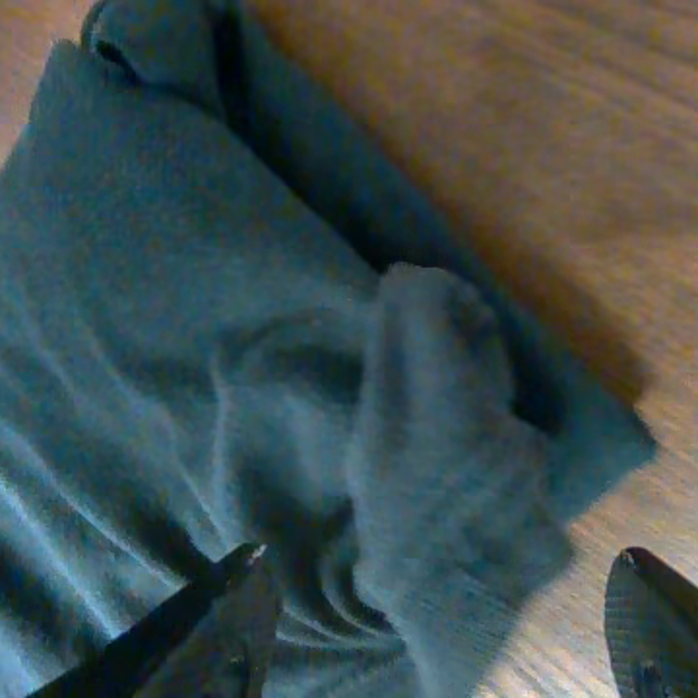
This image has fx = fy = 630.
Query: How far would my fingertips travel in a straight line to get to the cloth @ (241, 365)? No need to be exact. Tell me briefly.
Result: The gap from the gripper tips to the cloth @ (241, 365) is around 0.07 m.
